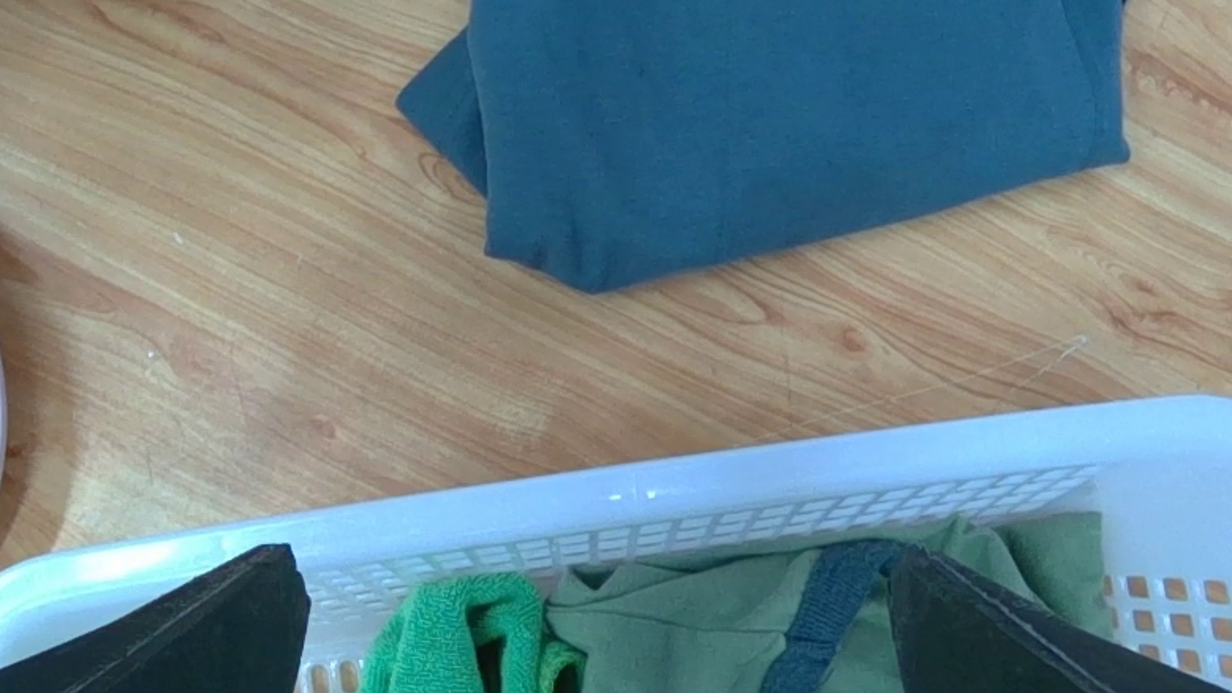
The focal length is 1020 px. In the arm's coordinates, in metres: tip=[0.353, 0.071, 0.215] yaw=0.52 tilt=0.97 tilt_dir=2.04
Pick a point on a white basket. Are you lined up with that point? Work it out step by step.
White basket: pixel (671, 515)
Going straight down, the gripper lands at: (569, 555)
Offset right in the picture ≈ 0.024 m
Offset up in the picture ≈ 0.010 m
Picture right, in the arm's axes = (cos(yaw), sin(yaw)) = (cos(0.52), sin(0.52)) = (0.868, 0.497)
Picture up, in the arm's axes = (-sin(yaw), cos(yaw)) = (-0.497, 0.868)
Move = offset right × picture right + offset up × picture up = 0.024 × (0.868, 0.497) + 0.010 × (-0.497, 0.868) = (0.016, 0.021) m
Target = tip + move = (0.353, 0.071) + (0.016, 0.021) = (0.369, 0.092) m
Distance to move = √(0.016² + 0.021²) = 0.026 m
Lined up (within 0.02 m)? 0.026 ≥ 0.02, so no
